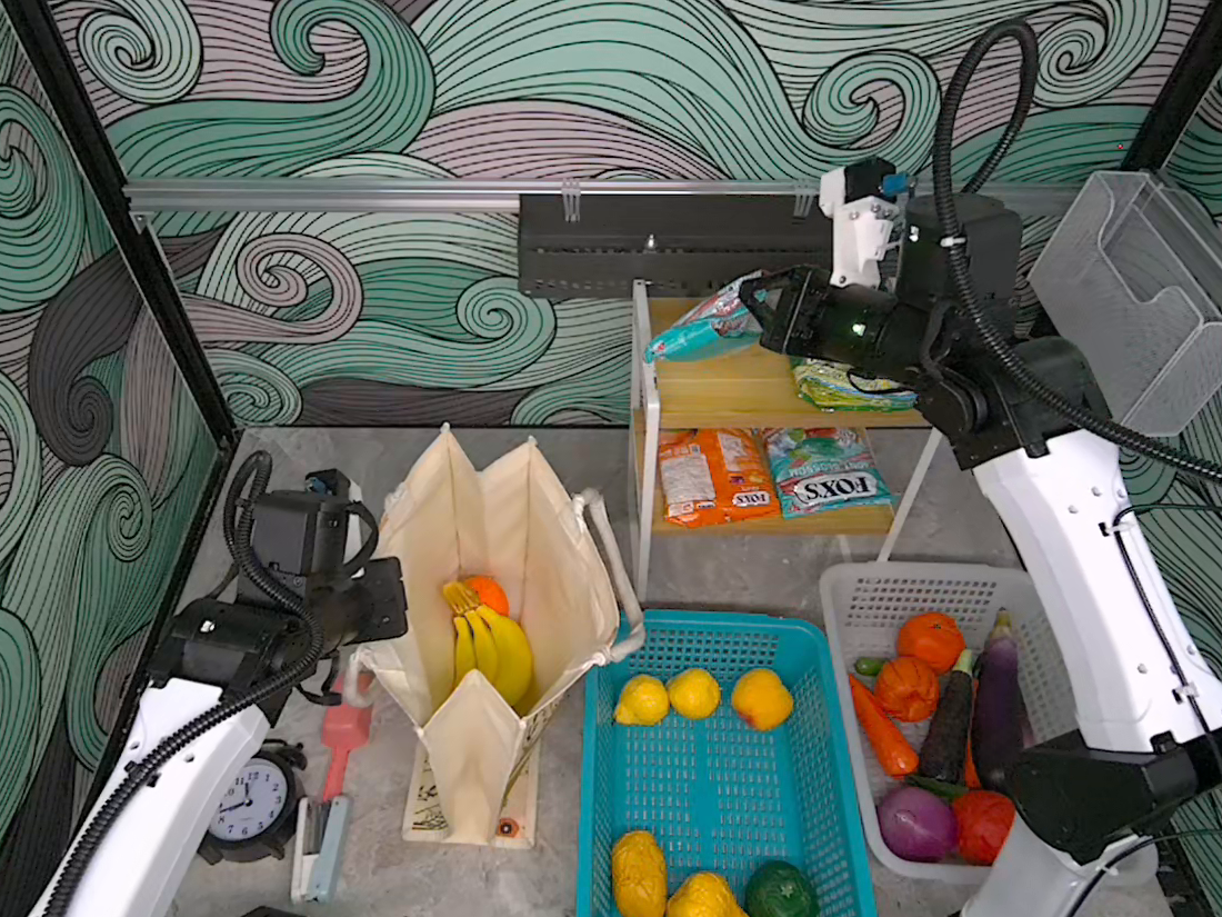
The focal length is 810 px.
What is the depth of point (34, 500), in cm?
84.9
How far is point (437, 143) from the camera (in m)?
0.94
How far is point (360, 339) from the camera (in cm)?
116.0
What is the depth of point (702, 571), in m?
1.07
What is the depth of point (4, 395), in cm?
80.4
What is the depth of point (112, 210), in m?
0.97
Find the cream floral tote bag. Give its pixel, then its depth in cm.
(514, 580), 104.3 cm
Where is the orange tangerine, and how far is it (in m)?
(487, 590), 0.982 m
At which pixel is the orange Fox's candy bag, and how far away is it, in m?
(707, 477), 0.936 m
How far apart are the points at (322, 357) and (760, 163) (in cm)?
64.8
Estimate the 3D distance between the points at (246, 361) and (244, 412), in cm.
9.7
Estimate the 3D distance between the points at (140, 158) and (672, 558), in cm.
81.4
